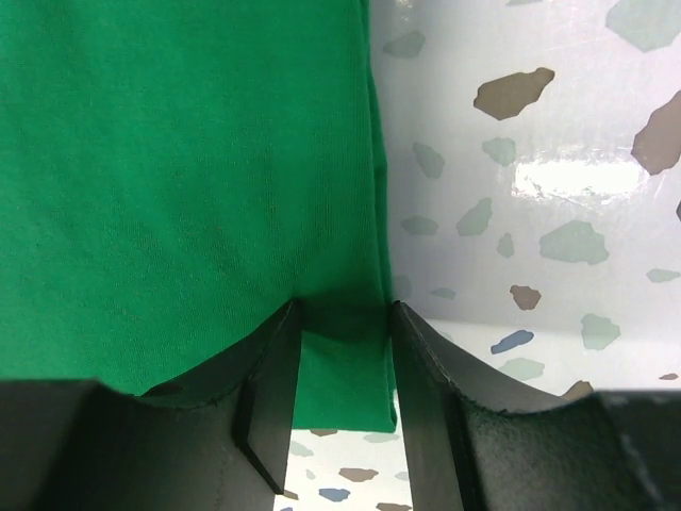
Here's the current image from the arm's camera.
Depth reading at the spot at pixel column 481, row 301? Spell it out. Fourteen centimetres.
Depth reading at the spot at pixel column 109, row 94? Spell it out. Twelve centimetres.
Depth reading at the spot at pixel column 85, row 429? Spell it out. Three centimetres.
